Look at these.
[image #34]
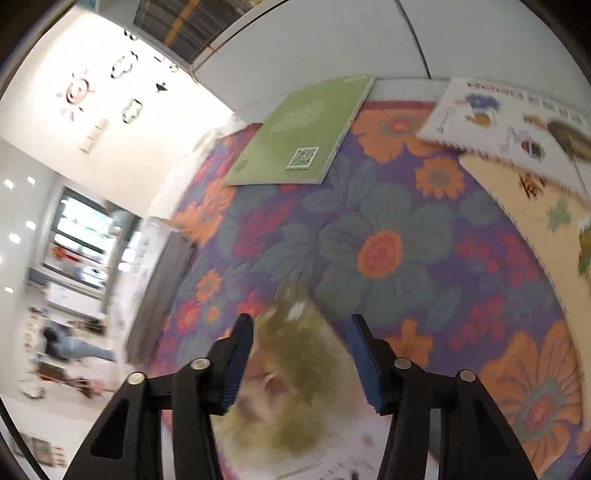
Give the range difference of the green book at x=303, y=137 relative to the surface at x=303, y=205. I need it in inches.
1.3 inches.
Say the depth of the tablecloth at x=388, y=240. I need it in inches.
5.8 inches.
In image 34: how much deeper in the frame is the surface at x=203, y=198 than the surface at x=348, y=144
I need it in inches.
5.3 inches.
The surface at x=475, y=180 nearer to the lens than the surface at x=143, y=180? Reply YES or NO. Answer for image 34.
YES.
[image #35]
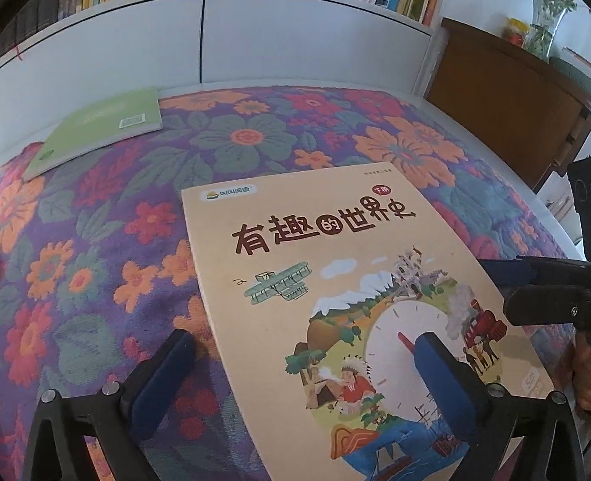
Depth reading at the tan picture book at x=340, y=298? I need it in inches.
4.9 inches.
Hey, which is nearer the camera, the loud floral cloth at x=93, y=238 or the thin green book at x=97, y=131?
The loud floral cloth.
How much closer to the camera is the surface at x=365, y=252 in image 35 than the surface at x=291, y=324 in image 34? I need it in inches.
0.9 inches.
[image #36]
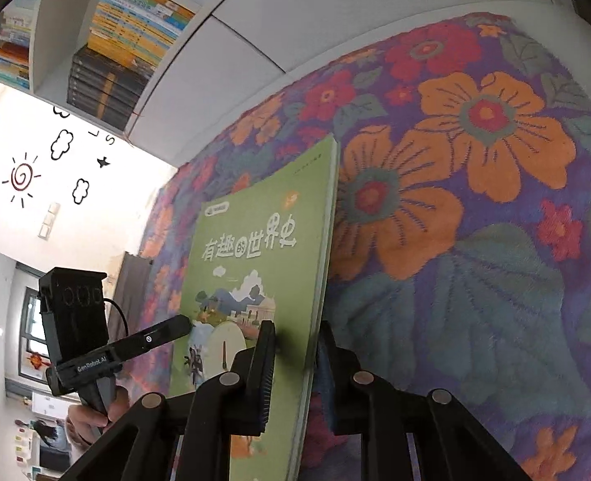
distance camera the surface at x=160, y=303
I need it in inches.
11.5 inches.
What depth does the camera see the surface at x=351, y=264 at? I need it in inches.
4.9 inches.
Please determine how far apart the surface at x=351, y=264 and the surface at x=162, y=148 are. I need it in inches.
27.6 inches.
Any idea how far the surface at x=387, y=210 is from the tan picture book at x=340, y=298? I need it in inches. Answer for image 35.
3.2 inches.
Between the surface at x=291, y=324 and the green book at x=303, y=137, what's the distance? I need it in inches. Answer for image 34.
7.9 inches.
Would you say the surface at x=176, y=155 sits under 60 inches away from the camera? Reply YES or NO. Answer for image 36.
YES.
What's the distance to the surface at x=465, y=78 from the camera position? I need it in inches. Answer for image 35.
15.9 inches.
